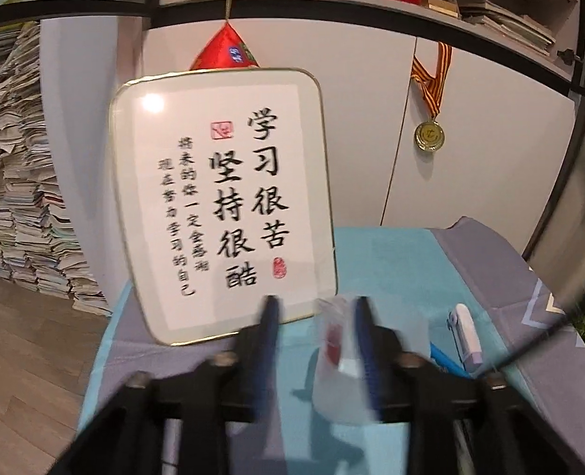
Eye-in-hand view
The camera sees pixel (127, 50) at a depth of 0.382 m.
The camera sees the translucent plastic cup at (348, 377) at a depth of 0.145 m.
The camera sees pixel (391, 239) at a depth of 0.400 m.
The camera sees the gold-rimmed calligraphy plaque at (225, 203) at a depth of 0.240 m.
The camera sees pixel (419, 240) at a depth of 0.400 m.
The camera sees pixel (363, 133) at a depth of 0.524 m.
